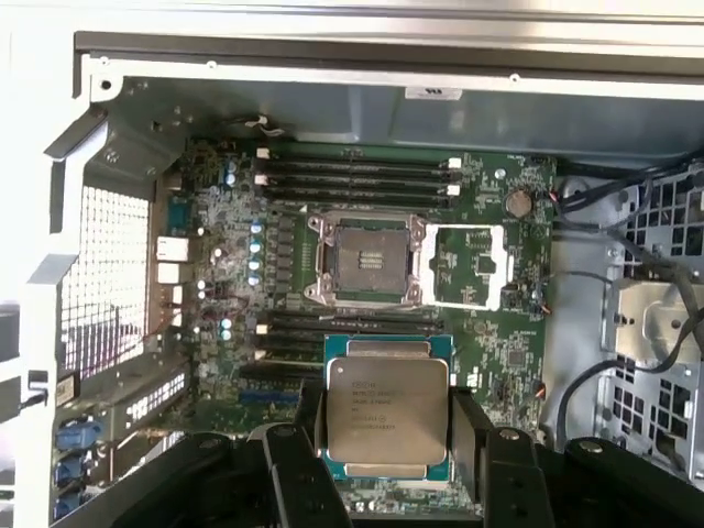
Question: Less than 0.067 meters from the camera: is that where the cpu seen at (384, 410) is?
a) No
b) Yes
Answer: a) No

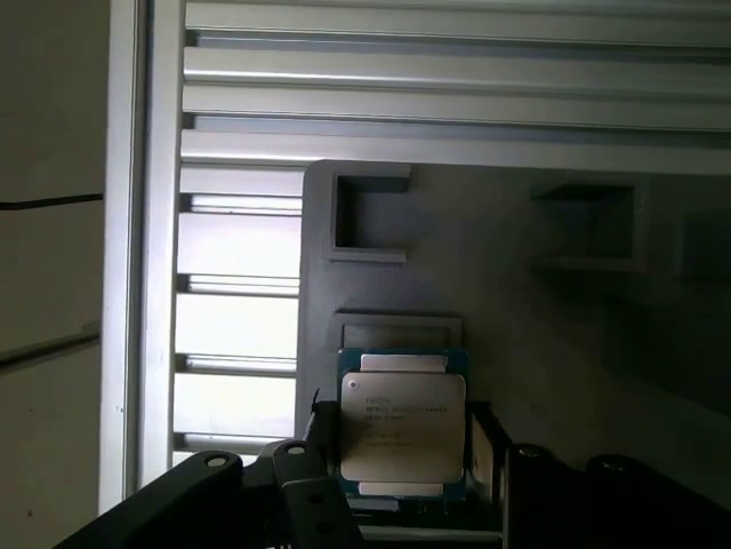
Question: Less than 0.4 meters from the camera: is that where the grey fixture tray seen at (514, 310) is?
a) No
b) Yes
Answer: b) Yes

